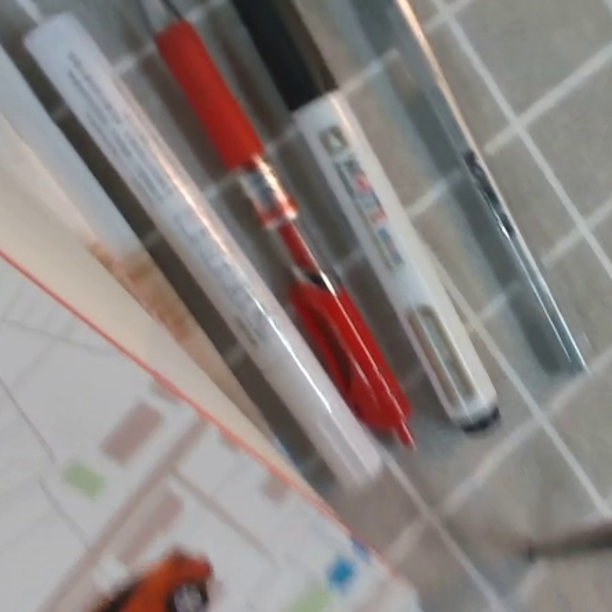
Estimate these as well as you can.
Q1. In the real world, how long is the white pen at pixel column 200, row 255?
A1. 15.1 cm

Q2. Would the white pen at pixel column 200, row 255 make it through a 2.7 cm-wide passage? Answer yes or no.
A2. yes

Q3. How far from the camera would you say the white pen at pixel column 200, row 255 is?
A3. 22.4 cm

